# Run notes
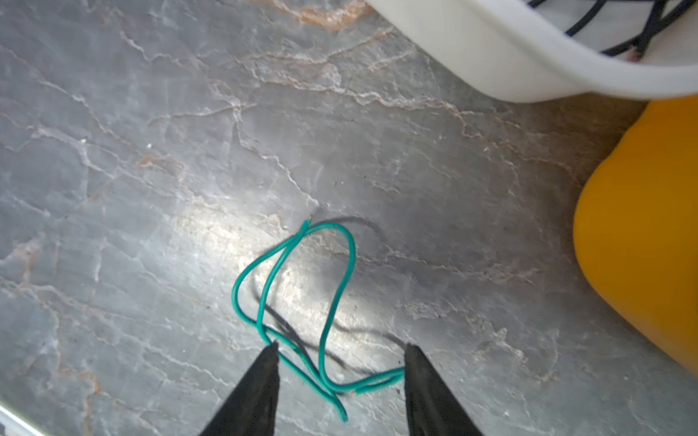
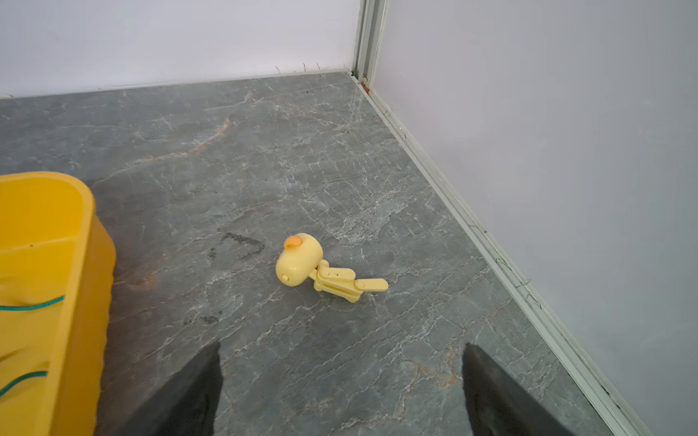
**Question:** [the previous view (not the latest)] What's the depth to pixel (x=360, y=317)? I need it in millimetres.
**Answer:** 144 mm

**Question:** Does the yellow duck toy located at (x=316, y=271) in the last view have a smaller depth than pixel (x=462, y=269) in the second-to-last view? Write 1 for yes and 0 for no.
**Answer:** 0

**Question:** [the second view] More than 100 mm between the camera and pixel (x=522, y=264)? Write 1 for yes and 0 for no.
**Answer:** 1

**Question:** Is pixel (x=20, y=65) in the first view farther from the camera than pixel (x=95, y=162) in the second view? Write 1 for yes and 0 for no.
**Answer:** 0

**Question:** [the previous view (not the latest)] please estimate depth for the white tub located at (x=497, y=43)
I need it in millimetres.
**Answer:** 73 mm

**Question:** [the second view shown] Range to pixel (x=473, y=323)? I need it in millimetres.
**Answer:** 252 mm

